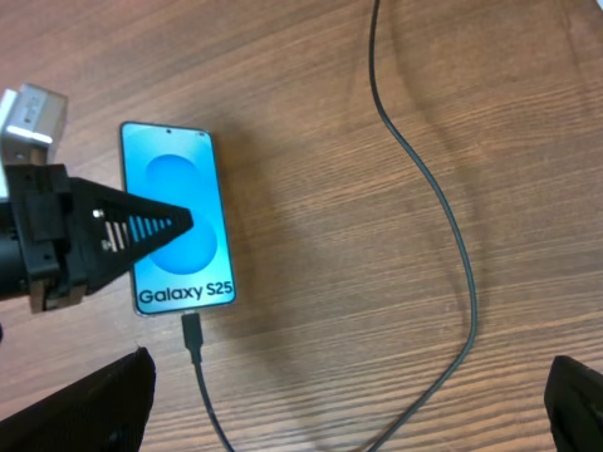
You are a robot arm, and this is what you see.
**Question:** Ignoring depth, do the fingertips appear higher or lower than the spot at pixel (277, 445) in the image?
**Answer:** higher

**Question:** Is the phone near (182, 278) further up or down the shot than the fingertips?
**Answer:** up

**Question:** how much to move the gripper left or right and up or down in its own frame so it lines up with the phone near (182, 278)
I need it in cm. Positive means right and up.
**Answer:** -12.0, -8.3

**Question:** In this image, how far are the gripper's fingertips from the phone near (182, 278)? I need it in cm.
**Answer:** 22.7

